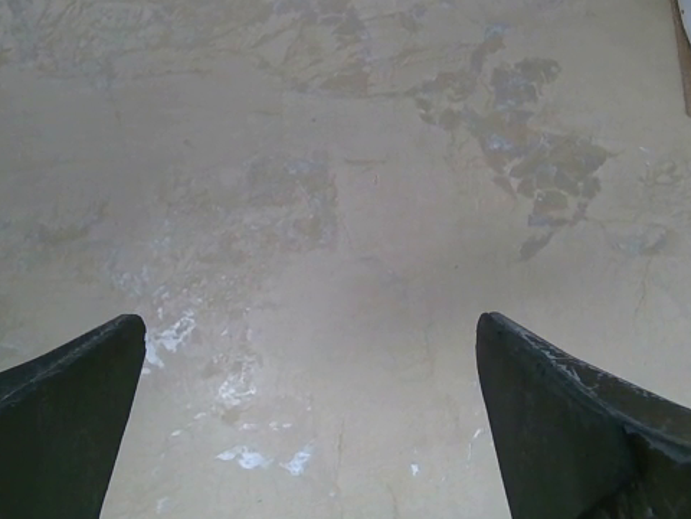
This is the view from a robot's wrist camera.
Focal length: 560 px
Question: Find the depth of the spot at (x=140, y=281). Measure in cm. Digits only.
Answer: 44.9

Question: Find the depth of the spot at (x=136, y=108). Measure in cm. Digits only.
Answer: 46.8

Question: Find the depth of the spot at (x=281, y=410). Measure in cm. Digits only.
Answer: 43.6

